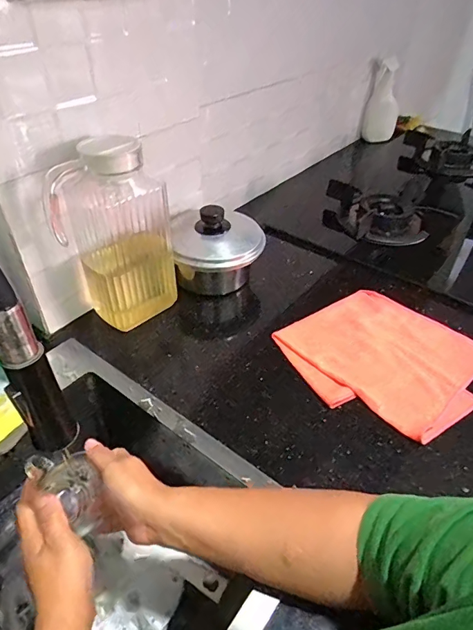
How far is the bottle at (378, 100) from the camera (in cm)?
129.3
